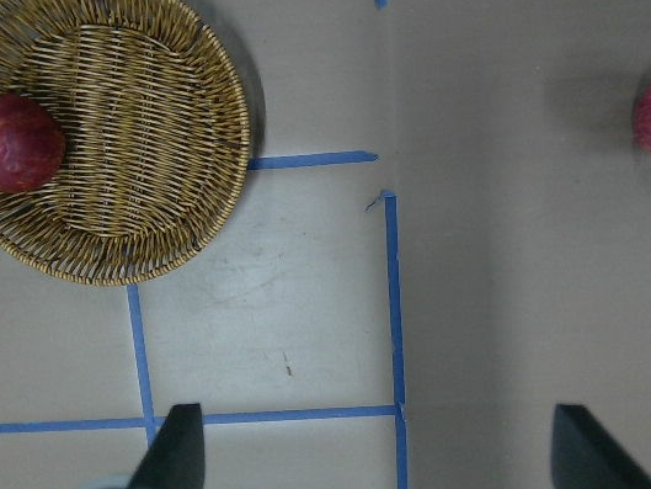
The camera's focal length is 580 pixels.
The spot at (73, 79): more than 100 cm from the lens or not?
Nope
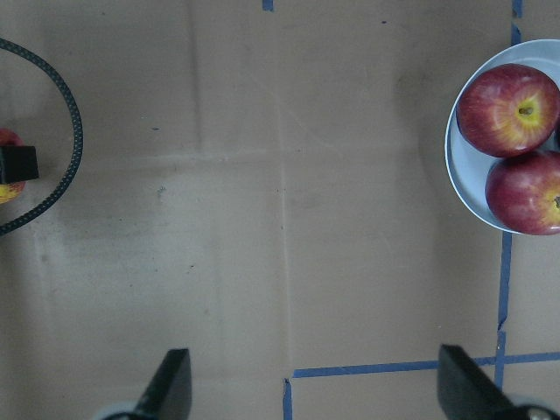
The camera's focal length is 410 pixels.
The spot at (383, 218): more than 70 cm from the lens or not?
Nope
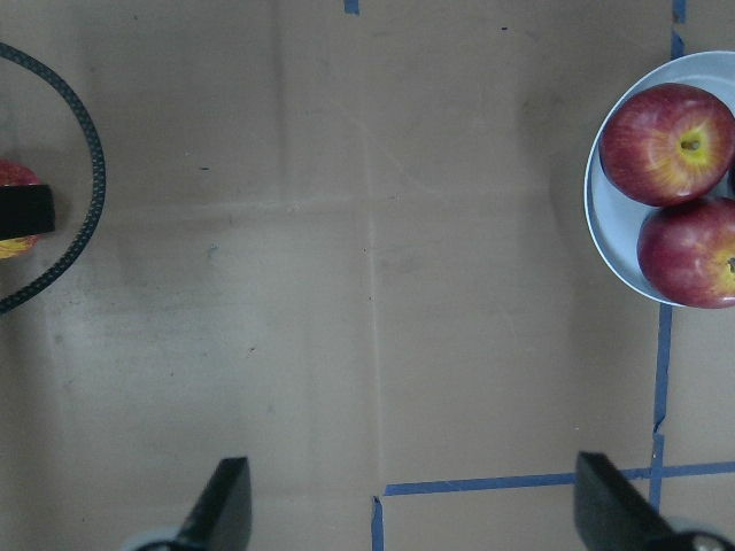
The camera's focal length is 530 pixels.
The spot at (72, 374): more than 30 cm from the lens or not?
Yep
